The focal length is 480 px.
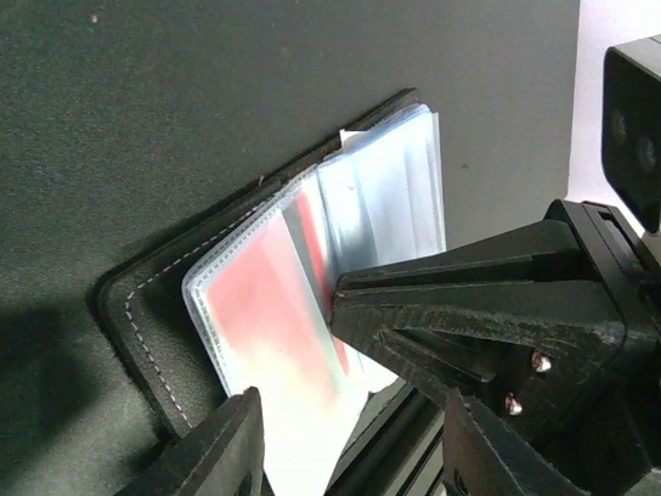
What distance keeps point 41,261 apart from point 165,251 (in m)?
0.026

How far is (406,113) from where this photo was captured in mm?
186

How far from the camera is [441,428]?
274mm

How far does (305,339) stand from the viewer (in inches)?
5.64

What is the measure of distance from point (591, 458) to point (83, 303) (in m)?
0.138

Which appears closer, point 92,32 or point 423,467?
point 92,32

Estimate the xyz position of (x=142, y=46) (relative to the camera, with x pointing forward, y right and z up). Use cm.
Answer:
(9.8, -3.8, 4.1)

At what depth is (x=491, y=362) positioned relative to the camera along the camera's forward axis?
0.520ft

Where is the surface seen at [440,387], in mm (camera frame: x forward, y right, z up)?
(151, 35, -45)

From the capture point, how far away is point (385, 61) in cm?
18.1

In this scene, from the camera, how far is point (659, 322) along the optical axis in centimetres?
12.8

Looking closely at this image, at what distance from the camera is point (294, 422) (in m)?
0.140

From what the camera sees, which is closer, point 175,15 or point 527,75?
point 175,15

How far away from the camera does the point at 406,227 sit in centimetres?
19.0

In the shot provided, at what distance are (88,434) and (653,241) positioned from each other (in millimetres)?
163

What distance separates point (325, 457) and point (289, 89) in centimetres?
11.6

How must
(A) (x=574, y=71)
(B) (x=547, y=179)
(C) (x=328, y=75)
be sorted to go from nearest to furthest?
(C) (x=328, y=75)
(B) (x=547, y=179)
(A) (x=574, y=71)

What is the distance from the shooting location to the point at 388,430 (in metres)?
0.237

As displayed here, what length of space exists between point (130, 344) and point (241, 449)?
3.7cm

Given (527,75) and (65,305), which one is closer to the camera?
(65,305)

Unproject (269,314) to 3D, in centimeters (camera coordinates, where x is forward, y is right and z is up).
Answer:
(12.7, -1.6, -1.8)

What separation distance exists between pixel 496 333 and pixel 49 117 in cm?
11.4

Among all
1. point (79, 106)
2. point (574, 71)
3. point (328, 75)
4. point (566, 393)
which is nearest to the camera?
point (79, 106)
